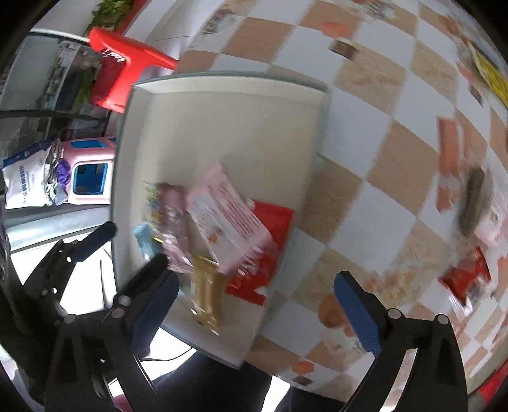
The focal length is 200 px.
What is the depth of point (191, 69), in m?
0.170
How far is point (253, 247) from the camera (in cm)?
15.4
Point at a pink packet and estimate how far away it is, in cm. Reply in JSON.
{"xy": [233, 234], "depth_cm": 15.5}
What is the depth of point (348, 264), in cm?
15.8
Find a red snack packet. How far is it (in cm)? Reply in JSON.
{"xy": [254, 275], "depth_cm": 16.5}
